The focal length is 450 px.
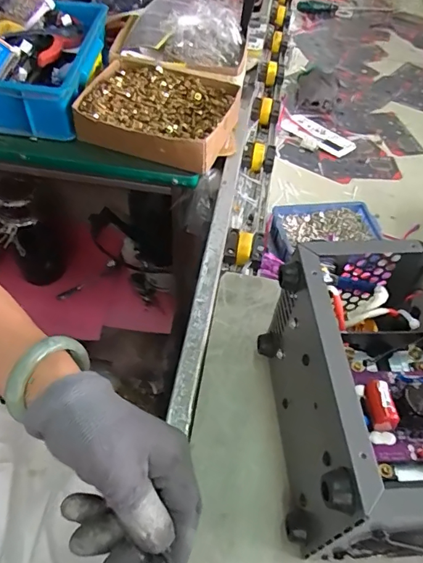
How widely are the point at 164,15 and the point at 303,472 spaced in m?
0.756

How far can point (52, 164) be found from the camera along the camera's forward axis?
0.667m

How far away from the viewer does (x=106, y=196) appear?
0.916 m

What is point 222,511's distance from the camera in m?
0.379

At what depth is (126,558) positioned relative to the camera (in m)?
0.276

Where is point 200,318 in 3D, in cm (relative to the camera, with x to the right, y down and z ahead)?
(-1.2, 4.0, 48.8)

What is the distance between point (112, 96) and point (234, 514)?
22.89 inches

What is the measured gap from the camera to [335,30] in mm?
1203

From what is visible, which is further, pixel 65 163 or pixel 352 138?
pixel 352 138

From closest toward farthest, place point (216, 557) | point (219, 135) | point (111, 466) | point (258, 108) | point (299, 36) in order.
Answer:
point (111, 466) → point (216, 557) → point (219, 135) → point (258, 108) → point (299, 36)

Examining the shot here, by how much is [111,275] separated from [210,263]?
1.683 ft

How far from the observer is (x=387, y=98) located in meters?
0.984

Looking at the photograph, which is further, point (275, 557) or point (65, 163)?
point (65, 163)

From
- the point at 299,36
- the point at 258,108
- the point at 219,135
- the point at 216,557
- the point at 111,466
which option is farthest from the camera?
the point at 299,36

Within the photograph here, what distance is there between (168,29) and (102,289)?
53.2 centimetres

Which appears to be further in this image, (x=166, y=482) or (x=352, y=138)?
(x=352, y=138)

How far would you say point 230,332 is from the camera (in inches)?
19.38

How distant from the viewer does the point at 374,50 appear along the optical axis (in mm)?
1147

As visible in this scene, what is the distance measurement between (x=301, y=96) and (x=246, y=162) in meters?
0.316

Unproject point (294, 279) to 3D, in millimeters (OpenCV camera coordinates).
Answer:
(68, -1, 368)

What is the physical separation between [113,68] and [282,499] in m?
0.664

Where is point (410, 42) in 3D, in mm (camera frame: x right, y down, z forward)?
(531, -640, 1206)

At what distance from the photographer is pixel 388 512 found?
0.264 m
